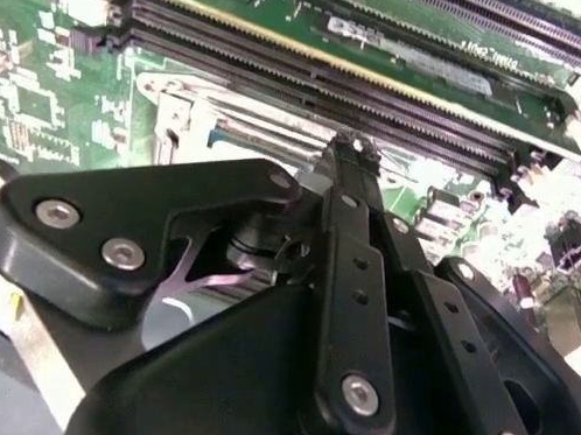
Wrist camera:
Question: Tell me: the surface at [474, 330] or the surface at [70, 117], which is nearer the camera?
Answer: The surface at [474, 330] is in front.

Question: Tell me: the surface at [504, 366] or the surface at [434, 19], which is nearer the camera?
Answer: The surface at [504, 366] is in front.

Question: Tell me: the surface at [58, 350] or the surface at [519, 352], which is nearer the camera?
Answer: The surface at [58, 350] is in front.

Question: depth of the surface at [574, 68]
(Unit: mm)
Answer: It's 129mm away.

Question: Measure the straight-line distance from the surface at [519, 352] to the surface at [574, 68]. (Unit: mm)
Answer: Straight line: 85mm.

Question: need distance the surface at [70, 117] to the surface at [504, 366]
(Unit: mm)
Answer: 173mm or so.

